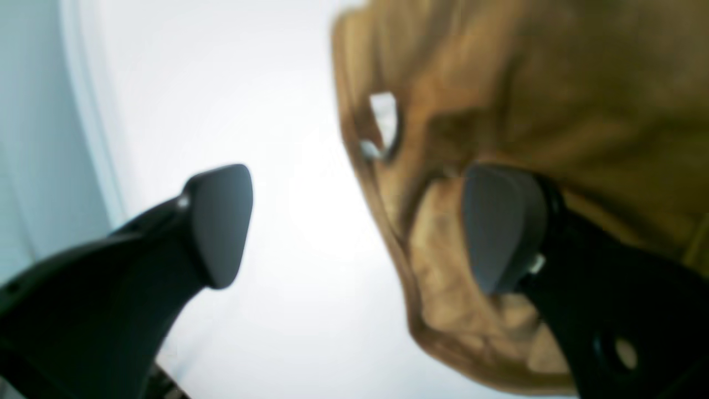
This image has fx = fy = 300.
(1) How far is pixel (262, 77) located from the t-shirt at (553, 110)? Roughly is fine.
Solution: 17 cm
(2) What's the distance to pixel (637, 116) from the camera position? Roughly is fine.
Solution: 11 cm
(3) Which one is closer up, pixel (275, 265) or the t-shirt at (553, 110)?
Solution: The t-shirt at (553, 110)
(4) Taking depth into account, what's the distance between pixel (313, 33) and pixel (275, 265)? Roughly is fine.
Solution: 19 cm
